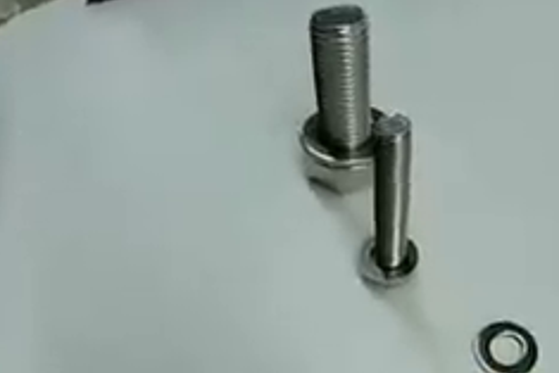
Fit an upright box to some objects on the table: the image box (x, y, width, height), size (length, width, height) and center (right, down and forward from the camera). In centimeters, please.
1. silver metal bolt: [359, 114, 60, 173], [1.7, 1.0, 5.9], [3.1, 0.7, 13.8] cm

